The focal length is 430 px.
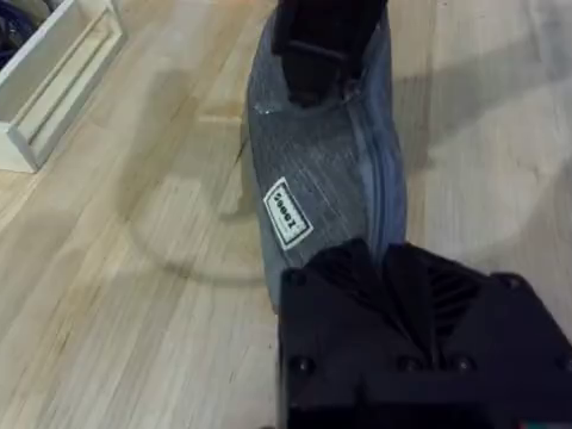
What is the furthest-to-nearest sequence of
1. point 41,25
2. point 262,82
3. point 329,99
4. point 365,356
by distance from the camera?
point 41,25 > point 262,82 > point 329,99 > point 365,356

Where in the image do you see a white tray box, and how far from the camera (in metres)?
(19, 82), 0.333 metres

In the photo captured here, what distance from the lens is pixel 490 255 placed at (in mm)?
270

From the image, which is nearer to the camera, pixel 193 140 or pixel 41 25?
pixel 193 140

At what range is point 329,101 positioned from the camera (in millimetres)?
214

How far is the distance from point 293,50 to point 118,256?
176 millimetres

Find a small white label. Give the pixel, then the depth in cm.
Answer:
(285,211), 23.4 cm

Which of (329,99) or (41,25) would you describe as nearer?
(329,99)

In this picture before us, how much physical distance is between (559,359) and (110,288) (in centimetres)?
23.4

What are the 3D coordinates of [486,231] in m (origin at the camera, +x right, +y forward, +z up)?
(0.128, 0.281, -0.011)

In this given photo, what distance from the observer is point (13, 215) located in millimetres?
296

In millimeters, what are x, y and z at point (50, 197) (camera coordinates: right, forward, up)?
(-168, 305, 12)

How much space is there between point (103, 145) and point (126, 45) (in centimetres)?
13.6

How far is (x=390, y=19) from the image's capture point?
431 millimetres

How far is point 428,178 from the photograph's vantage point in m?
0.308

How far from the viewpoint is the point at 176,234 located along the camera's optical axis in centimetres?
28.4

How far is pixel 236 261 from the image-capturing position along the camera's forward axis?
0.270 metres

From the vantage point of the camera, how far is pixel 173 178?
1.027 ft

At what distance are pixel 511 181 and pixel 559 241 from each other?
0.051 meters
